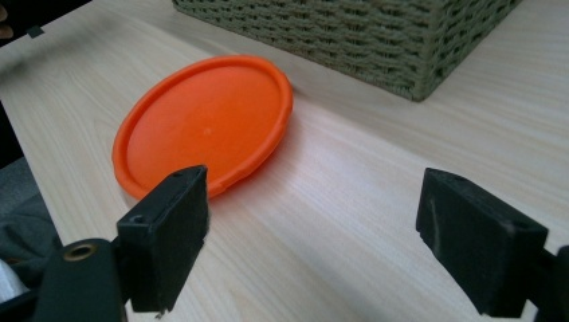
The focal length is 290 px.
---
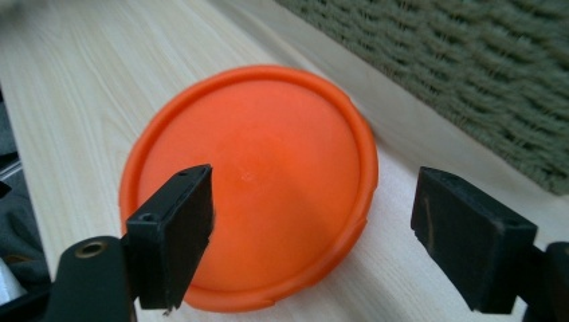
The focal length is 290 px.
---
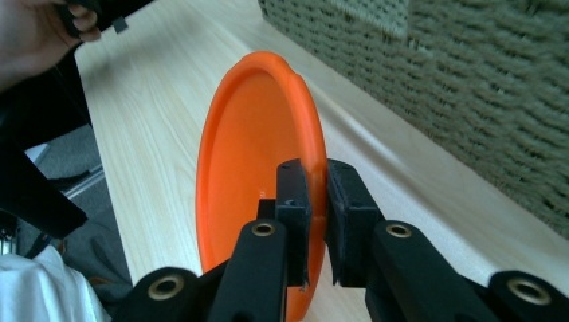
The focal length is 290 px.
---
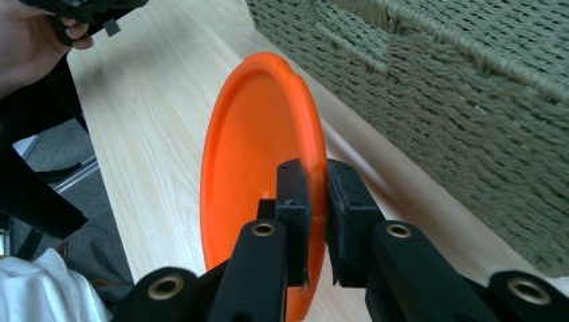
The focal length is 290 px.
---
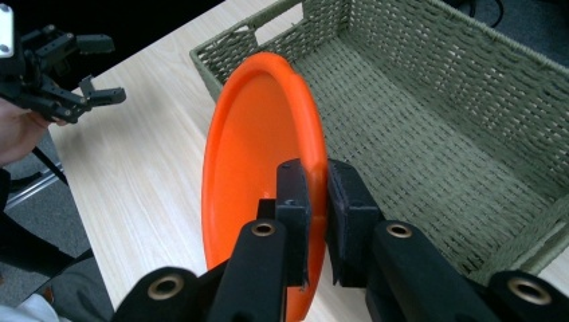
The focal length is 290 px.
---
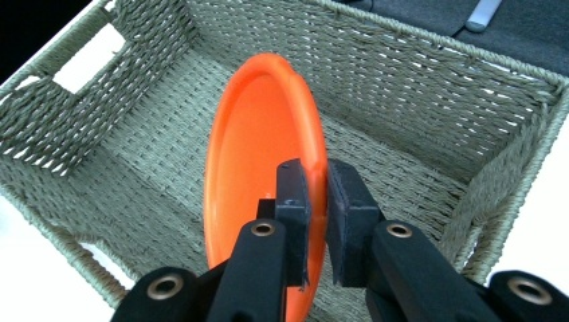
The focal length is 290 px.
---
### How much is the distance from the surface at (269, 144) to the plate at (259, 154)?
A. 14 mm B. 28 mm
A

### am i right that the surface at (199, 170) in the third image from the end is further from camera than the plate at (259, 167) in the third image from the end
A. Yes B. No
A

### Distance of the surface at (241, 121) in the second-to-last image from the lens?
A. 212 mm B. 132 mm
A

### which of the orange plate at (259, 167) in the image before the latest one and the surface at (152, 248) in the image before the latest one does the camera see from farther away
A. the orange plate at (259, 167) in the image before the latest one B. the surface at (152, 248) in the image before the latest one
B

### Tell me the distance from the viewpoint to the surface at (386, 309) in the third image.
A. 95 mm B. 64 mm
B

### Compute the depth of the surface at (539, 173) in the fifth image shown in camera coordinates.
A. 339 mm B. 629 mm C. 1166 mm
A

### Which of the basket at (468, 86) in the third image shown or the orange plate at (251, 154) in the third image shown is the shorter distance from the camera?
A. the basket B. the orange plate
A

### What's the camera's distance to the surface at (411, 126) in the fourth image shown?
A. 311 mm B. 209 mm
B

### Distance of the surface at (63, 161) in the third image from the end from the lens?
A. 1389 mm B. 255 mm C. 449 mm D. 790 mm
A

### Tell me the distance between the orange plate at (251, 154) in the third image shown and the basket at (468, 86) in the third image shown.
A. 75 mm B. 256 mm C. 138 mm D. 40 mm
C

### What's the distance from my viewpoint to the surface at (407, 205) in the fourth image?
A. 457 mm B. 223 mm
B

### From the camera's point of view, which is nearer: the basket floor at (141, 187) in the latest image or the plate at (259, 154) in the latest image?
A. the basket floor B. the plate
B

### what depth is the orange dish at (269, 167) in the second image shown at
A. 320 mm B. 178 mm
B

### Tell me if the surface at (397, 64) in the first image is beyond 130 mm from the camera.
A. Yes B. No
A

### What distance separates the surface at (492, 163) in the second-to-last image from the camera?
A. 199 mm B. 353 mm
B

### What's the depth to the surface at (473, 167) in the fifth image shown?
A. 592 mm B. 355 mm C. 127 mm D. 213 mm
B

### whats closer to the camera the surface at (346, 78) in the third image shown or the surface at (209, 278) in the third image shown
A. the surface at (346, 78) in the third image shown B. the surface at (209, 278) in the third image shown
B

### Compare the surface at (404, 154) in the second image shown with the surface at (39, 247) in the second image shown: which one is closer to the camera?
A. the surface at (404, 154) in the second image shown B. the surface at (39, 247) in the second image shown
A

